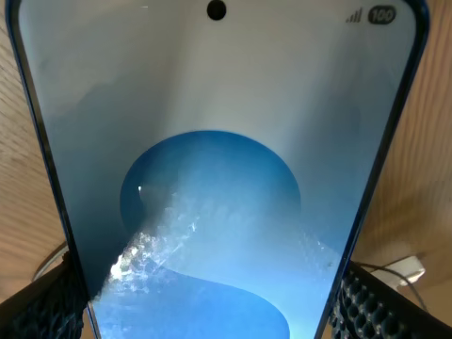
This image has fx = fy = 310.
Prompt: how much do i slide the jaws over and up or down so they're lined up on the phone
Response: 2 millimeters right, 56 millimeters up.

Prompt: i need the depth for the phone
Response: 64 millimeters.

